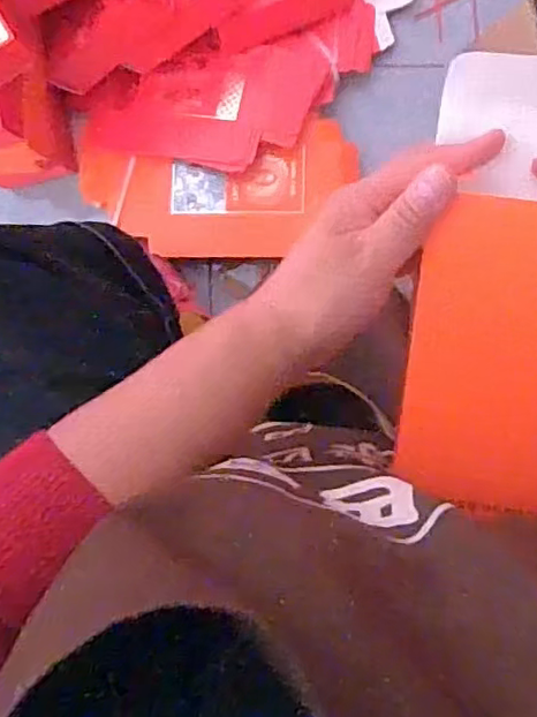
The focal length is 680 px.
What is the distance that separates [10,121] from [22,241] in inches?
9.51

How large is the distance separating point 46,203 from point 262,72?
0.351 metres

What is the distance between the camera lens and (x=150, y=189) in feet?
2.654

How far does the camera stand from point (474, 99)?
0.311 metres

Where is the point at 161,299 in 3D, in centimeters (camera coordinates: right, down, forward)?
(-10.0, -6.2, 66.4)

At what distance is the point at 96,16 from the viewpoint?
2.315ft

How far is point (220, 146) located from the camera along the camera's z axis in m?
0.805

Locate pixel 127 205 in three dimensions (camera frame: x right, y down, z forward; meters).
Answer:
(-0.165, -0.185, 0.806)

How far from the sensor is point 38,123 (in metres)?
0.740

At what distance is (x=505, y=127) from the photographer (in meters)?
0.314

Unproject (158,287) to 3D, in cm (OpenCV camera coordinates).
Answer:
(-10.3, -7.2, 66.0)

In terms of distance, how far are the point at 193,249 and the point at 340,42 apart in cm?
30.9

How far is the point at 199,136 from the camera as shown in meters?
0.800

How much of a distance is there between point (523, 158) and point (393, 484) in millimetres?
169

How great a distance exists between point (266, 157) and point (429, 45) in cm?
25.7

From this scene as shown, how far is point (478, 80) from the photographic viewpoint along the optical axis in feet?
1.006

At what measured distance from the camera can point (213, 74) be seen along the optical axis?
76.6 centimetres

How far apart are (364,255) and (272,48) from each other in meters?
0.576
